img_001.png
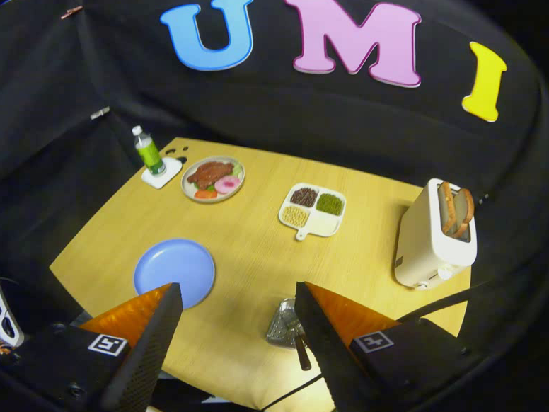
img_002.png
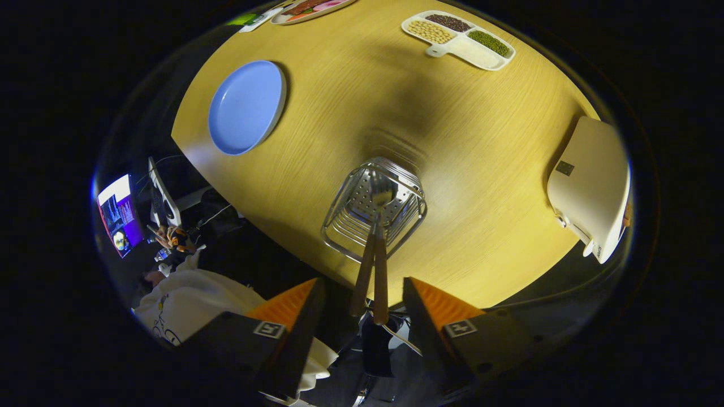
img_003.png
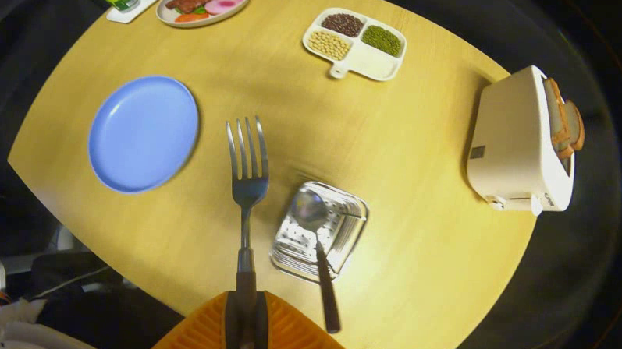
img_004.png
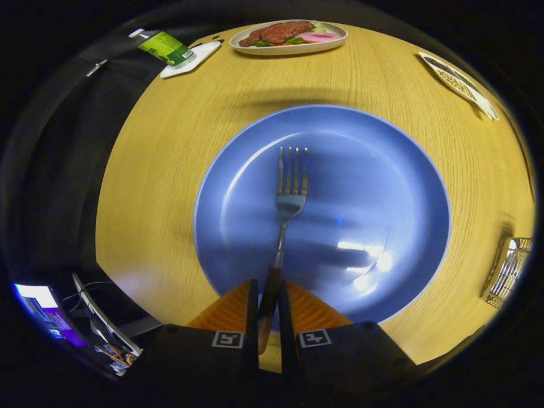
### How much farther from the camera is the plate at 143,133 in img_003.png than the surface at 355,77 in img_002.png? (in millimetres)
144 mm

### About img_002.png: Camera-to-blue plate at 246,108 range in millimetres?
220 mm

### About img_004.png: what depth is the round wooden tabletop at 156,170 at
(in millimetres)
211 mm

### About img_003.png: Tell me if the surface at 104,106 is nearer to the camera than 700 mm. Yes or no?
Yes

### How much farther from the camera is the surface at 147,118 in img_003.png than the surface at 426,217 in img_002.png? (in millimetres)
81 mm

